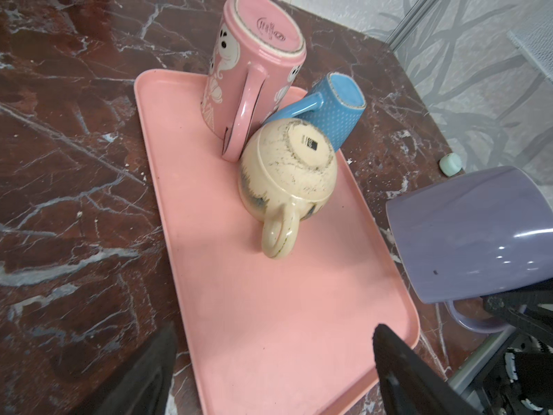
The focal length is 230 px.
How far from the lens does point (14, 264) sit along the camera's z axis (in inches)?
6.59

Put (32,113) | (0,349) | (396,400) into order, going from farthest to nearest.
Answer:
1. (32,113)
2. (0,349)
3. (396,400)

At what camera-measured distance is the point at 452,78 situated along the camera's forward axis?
0.637 metres

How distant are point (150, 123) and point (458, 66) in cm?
77.5

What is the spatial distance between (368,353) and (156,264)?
0.790ft

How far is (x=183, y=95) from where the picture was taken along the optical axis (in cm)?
28.8

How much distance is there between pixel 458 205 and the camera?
0.164 metres

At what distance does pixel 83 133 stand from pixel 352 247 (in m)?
0.322

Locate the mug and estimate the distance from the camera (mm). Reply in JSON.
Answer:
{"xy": [478, 240], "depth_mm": 156}

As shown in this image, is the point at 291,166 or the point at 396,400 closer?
the point at 396,400

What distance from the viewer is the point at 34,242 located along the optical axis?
17.7 cm

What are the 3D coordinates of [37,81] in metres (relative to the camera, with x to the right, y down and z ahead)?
(-0.230, -0.113, 0.224)

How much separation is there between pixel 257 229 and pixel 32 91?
9.66 inches

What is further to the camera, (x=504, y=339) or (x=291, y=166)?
(x=504, y=339)

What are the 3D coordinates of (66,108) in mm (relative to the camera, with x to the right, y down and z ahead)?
(-204, -90, 225)

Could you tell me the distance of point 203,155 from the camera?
26.8 cm

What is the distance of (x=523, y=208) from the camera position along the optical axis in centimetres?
14.9

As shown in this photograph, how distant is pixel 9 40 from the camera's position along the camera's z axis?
22.7 centimetres
